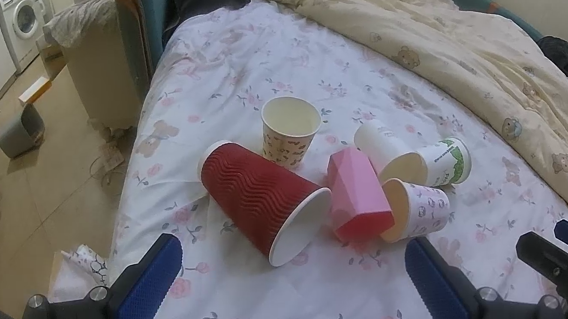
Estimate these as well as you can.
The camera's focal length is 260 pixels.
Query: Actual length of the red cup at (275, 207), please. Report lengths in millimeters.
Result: 135 mm
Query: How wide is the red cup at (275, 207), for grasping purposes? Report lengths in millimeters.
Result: 72 mm
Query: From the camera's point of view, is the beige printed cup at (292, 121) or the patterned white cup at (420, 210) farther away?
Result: the beige printed cup
